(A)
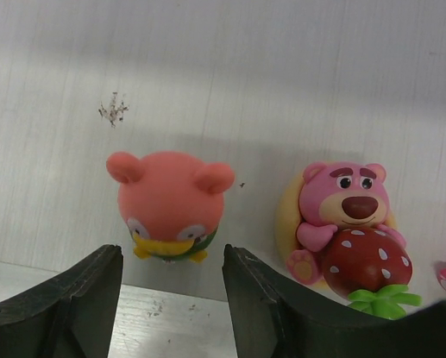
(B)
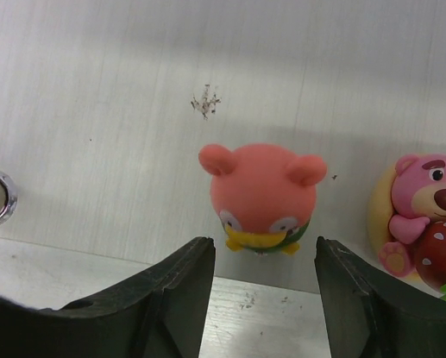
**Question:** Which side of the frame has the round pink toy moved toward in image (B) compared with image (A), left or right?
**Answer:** right

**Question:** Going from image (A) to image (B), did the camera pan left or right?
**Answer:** left

